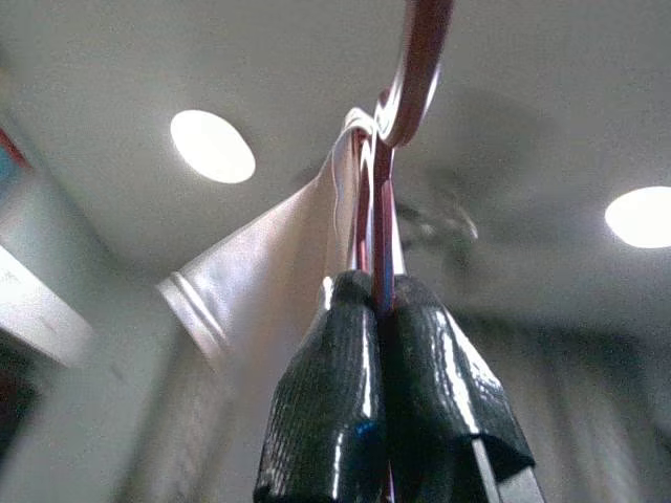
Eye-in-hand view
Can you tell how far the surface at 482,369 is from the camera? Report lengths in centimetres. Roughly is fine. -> 6
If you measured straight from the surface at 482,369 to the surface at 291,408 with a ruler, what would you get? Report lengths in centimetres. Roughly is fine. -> 3
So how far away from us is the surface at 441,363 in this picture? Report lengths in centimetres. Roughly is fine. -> 6
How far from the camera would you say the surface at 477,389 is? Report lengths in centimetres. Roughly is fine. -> 6
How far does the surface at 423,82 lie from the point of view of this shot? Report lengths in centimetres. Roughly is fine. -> 6
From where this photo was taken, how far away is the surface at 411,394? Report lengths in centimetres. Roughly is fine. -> 6
